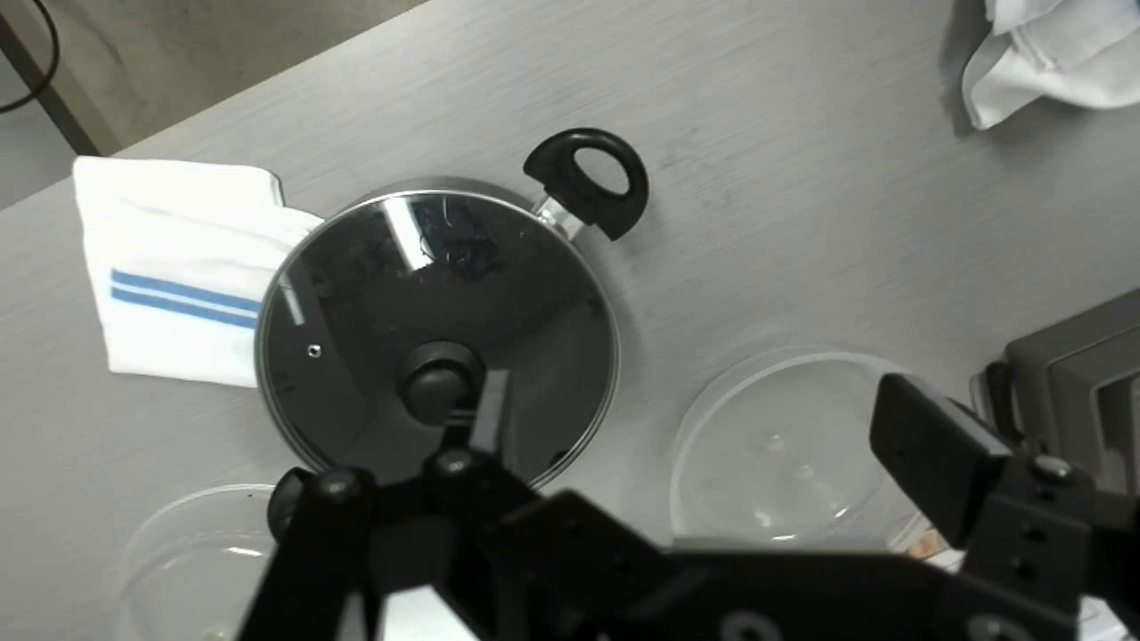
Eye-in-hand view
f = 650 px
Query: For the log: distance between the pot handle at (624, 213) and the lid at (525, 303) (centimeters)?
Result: My estimate is 8.9 cm.
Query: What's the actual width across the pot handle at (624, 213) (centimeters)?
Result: 7.9 cm, roughly.
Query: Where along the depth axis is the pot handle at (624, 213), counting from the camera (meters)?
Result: I'd say 0.433 m.
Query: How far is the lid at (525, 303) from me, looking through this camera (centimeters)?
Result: 43.3 cm.
